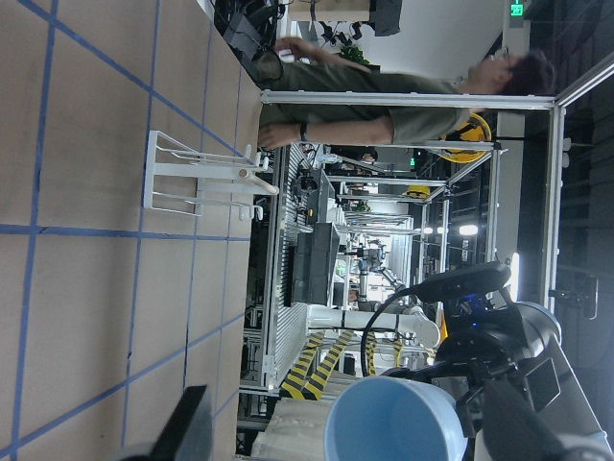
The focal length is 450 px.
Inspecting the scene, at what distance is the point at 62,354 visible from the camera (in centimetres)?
55.6

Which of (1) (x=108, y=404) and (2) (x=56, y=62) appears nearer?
(2) (x=56, y=62)

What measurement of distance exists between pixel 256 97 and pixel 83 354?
3.220ft

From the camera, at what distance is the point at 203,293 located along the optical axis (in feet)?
3.396

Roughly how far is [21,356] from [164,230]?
14.44 inches

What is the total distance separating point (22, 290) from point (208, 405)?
0.441m

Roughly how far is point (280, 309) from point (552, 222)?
1213 millimetres

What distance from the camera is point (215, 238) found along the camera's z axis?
1086mm

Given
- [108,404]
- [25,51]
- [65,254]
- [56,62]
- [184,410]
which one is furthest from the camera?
[108,404]

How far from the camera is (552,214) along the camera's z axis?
4.355 ft

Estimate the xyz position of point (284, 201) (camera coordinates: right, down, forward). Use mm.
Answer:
(-137, -132, 2024)

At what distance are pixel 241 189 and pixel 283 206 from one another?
1088mm

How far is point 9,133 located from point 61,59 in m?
0.127

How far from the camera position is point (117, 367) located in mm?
687

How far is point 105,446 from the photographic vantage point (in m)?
0.664

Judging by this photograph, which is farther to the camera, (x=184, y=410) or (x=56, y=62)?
(x=56, y=62)

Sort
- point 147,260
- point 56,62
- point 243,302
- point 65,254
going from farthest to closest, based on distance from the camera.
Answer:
point 243,302, point 147,260, point 65,254, point 56,62

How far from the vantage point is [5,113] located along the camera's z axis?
1.478 ft

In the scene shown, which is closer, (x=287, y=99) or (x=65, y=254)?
(x=65, y=254)

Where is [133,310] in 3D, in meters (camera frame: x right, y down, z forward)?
(-0.294, 0.130, 0.729)

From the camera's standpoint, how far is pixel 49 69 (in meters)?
0.508

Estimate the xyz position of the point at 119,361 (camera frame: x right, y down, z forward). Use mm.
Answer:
(-302, 202, 692)

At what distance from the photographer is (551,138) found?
1.330m
